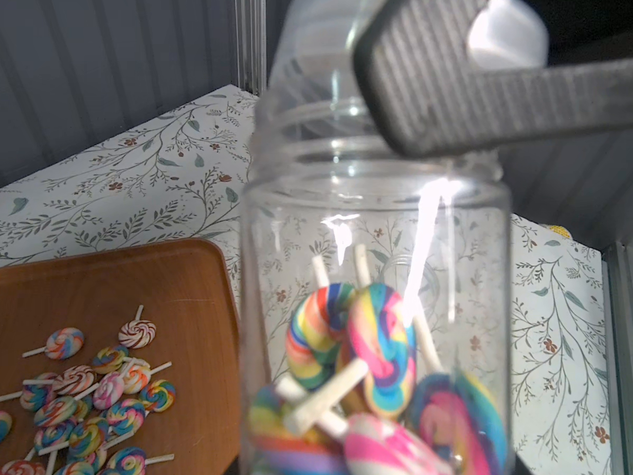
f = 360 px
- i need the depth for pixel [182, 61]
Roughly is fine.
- 61cm.
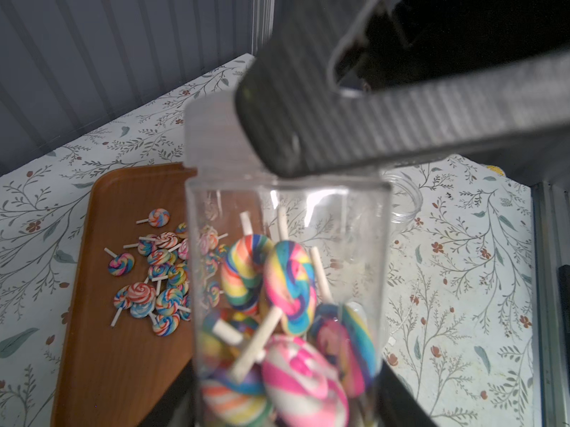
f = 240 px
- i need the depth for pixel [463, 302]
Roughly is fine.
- 32cm.
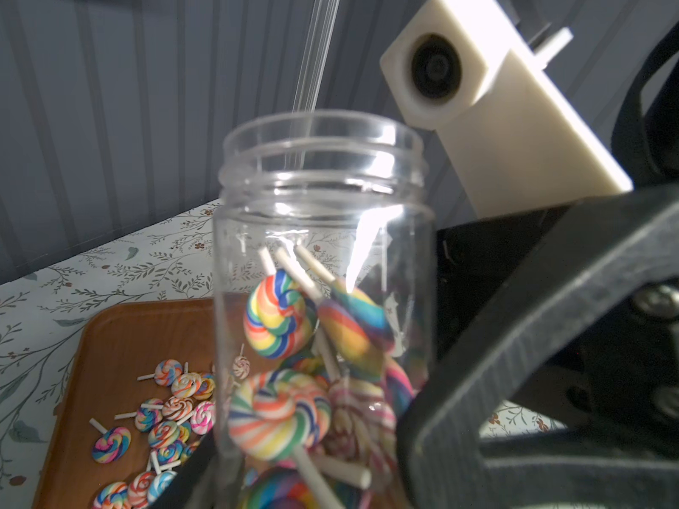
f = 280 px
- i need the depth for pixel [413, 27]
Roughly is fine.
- 8cm.
